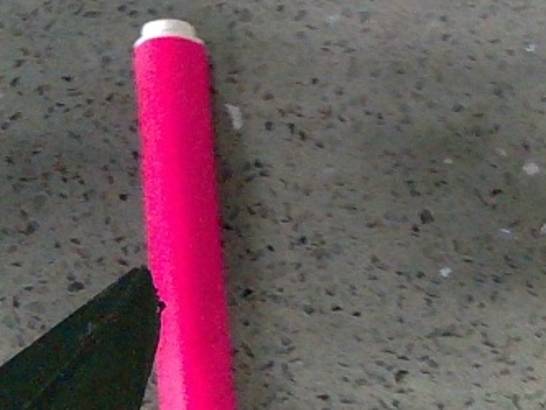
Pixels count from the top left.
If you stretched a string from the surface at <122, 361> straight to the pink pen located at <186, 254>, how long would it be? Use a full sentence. A string stretched from the surface at <122, 361> to the pink pen located at <186, 254> would measure 53 millimetres.
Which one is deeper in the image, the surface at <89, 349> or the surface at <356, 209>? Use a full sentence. Between the surface at <89, 349> and the surface at <356, 209>, the one that lies farther from the camera is the surface at <356, 209>.
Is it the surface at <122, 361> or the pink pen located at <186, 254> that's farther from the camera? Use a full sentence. Of the surface at <122, 361> and the pink pen located at <186, 254>, the camera is farther from the pink pen located at <186, 254>.
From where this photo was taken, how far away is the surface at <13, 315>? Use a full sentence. The picture puts the surface at <13, 315> at a depth of 157 millimetres.
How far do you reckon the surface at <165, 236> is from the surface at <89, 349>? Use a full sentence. Measured in 3D, the distance from the surface at <165, 236> to the surface at <89, 349> is 62 millimetres.
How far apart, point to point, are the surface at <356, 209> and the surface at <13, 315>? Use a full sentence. The distance from the surface at <356, 209> to the surface at <13, 315> is 80 millimetres.
